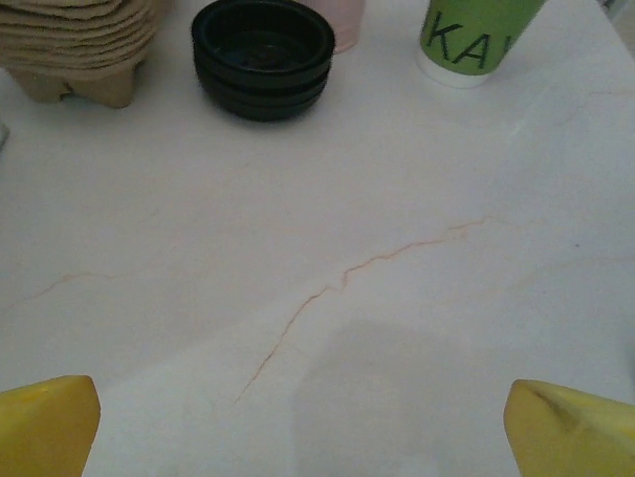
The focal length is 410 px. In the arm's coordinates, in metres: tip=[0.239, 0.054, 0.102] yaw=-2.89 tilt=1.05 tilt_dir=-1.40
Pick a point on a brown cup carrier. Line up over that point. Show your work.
Brown cup carrier: pixel (61, 51)
Where the gripper would land: (273, 451)
Gap right in the picture ≈ -0.119 m
Gap up in the picture ≈ 0.173 m
Picture right, in the arm's axes = (cos(yaw), sin(yaw)) = (cos(-2.89), sin(-2.89)) = (-0.969, -0.249)
Picture up, in the arm's axes = (-sin(yaw), cos(yaw)) = (0.249, -0.969)
Move = gap right · picture right + gap up · picture up = -0.119 · (-0.969, -0.249) + 0.173 · (0.249, -0.969) = (0.158, -0.138) m
New position = tip + move = (0.239, 0.054) + (0.158, -0.138) = (0.397, -0.084) m
Length of the move = √(0.158² + (-0.138)²) = 0.210 m
Lined up before moving (within 0.02 m)? 0.210 ≥ 0.02, so no
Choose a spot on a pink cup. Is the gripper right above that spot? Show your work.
Pink cup: pixel (345, 26)
Where the gripper would land: (273, 451)
Gap right in the picture ≈ 0.041 m
Gap up in the picture ≈ 0.288 m
Picture right, in the arm's axes = (cos(yaw), sin(yaw)) = (cos(-2.89), sin(-2.89)) = (-0.969, -0.249)
Picture up, in the arm's axes = (-sin(yaw), cos(yaw)) = (0.249, -0.969)
Move = gap right · picture right + gap up · picture up = 0.041 · (-0.969, -0.249) + 0.288 · (0.249, -0.969) = (0.032, -0.289) m
New position = tip + move = (0.239, 0.054) + (0.032, -0.289) = (0.271, -0.235) m
Length of the move = √(0.032² + (-0.289)²) = 0.291 m
Lined up (within 0.02 m)? 0.291 ≥ 0.02, so no
